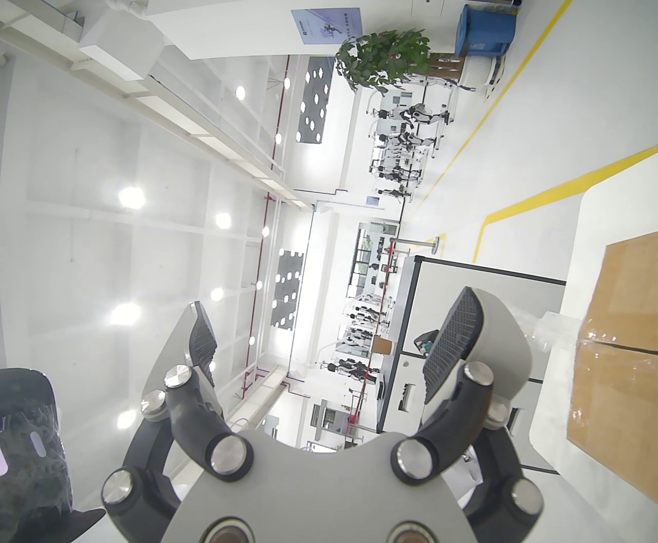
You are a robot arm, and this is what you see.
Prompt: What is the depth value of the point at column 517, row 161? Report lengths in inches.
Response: 79.2 inches.

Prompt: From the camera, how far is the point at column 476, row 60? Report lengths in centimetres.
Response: 275.9 centimetres.

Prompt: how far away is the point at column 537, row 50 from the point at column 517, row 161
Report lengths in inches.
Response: 39.7 inches.

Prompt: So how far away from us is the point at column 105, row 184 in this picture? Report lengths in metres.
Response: 3.636 metres.

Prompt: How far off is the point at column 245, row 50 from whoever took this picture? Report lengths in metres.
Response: 3.218 metres.

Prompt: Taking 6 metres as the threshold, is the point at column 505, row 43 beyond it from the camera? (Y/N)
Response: N.

